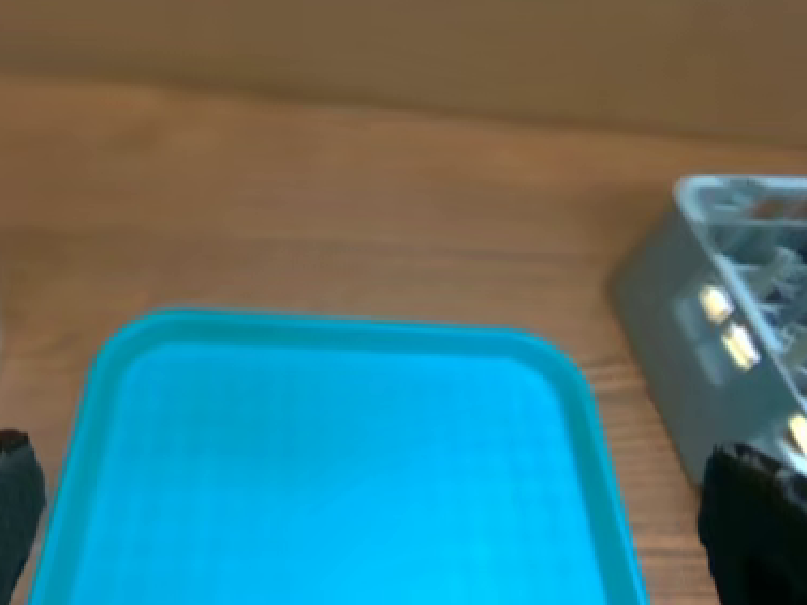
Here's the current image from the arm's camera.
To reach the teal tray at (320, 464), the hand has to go left.
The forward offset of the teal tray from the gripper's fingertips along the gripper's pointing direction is 22.2 cm.
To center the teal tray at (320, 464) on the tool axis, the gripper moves 3.0 cm to the left and 22.3 cm down.
